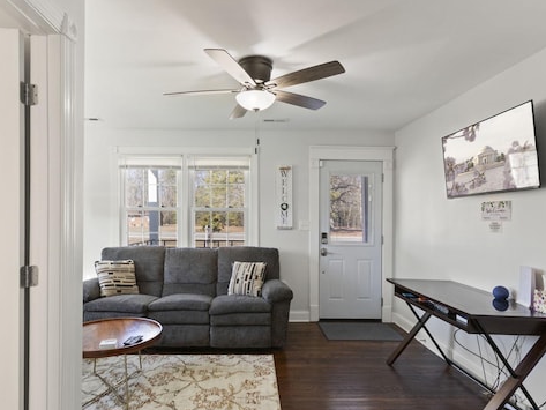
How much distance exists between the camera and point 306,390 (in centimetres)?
258

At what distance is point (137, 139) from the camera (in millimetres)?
4199

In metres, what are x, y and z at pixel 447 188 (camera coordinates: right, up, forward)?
(1.63, 0.15, 3.30)

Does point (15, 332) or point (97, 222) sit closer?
point (15, 332)

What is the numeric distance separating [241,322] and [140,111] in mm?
2464

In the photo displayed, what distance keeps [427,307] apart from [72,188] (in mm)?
2518

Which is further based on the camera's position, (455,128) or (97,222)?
(97,222)

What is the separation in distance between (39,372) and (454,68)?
3.23 metres

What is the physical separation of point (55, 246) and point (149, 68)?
171cm

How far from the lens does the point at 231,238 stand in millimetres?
4341

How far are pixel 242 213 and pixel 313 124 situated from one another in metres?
1.42

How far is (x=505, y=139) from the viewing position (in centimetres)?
256

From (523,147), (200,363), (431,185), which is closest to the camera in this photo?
(523,147)

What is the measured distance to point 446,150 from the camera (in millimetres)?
3260

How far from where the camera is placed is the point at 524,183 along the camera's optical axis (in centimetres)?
243

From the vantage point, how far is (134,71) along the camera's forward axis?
8.35 feet

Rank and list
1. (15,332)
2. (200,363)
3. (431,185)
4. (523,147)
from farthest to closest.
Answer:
(431,185) → (200,363) → (523,147) → (15,332)

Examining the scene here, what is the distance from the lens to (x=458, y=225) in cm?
323

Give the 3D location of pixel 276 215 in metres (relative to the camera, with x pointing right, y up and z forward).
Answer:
(0.03, -0.14, 4.32)

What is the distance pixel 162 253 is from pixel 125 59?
2265mm

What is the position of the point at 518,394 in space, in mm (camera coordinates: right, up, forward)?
(1747, -1361, 2488)

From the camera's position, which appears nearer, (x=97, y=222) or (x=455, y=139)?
(x=455, y=139)

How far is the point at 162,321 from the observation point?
10.5 feet
